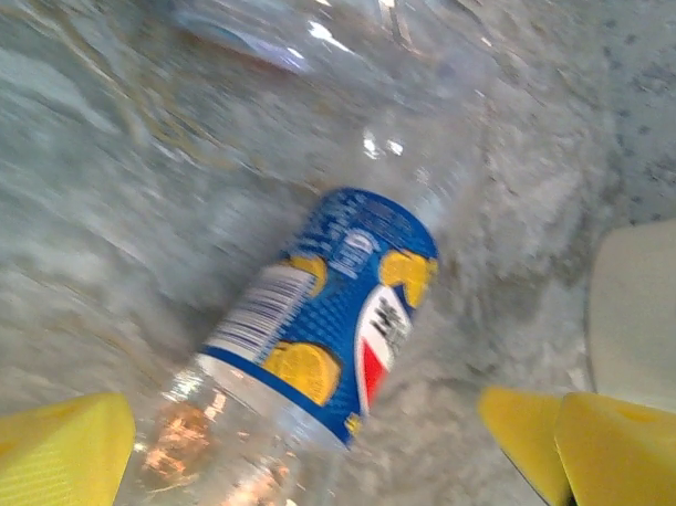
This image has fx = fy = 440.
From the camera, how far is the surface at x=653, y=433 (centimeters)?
~7.0 cm.
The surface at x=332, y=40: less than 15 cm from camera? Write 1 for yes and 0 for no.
0
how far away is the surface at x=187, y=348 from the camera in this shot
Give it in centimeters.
~15.8 cm.
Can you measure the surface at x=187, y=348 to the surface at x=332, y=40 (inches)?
~6.4 in.
